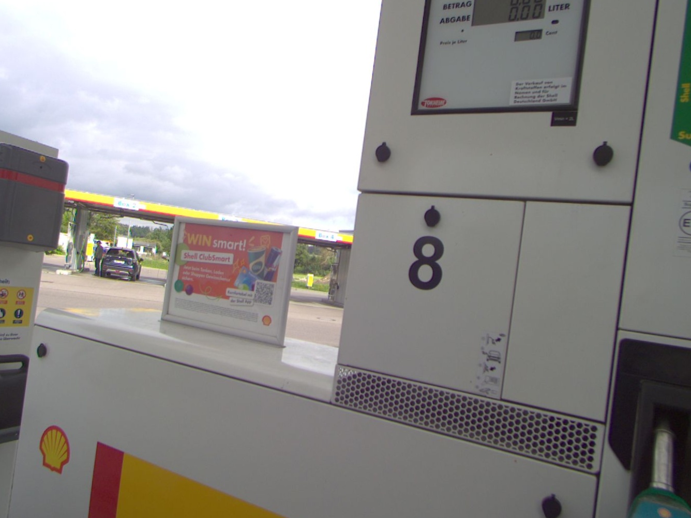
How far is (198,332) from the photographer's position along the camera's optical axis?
11.9 m

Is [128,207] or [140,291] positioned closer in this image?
[140,291]

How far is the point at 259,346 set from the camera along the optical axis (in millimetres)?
11255

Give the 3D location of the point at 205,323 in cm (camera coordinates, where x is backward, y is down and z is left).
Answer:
(-1380, 174, 388)

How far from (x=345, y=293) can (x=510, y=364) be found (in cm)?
1414

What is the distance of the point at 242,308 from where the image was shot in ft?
63.5

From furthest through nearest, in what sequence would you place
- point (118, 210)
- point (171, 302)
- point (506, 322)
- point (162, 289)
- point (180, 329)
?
point (506, 322), point (118, 210), point (162, 289), point (171, 302), point (180, 329)

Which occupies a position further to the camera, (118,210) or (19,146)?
(118,210)

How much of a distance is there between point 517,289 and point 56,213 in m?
28.3

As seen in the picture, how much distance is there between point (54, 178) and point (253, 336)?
10.9 meters

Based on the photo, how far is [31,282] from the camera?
207 cm

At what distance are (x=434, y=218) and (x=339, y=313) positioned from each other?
11.9m

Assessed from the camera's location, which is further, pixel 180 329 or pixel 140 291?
pixel 140 291

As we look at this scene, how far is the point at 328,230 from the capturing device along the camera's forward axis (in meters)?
27.3

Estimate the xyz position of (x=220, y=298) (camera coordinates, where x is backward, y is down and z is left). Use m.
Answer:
(-22.32, 1.70, 5.60)

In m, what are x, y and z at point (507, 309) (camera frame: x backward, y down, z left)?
(-28.56, 2.68, -8.67)

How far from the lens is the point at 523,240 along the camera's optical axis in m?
25.6

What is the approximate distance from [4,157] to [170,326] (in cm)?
1098

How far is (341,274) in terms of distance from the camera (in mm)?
29670

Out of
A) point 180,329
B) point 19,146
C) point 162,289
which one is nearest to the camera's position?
point 19,146

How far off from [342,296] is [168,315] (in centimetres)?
1567

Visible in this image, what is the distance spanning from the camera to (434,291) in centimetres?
2596

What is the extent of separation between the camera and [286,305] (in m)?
23.8
